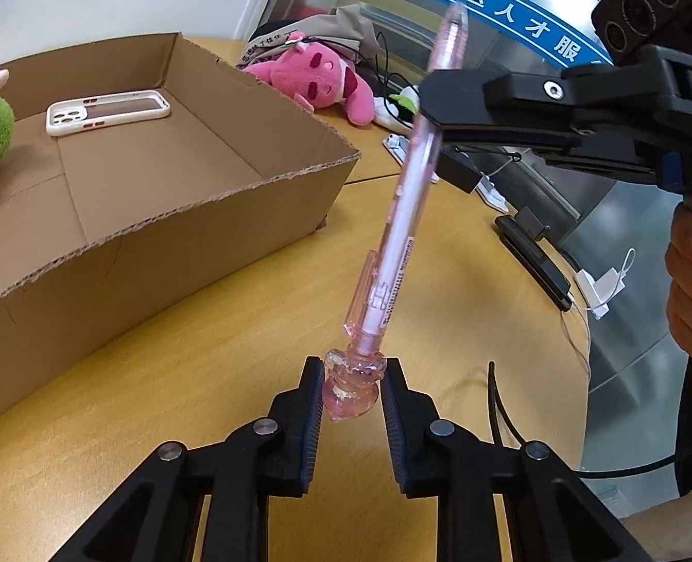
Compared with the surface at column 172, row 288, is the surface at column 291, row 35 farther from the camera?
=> yes
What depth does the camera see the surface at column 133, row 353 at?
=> 0.134 meters
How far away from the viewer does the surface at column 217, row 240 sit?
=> 0.146 meters
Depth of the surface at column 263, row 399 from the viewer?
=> 0.153 meters
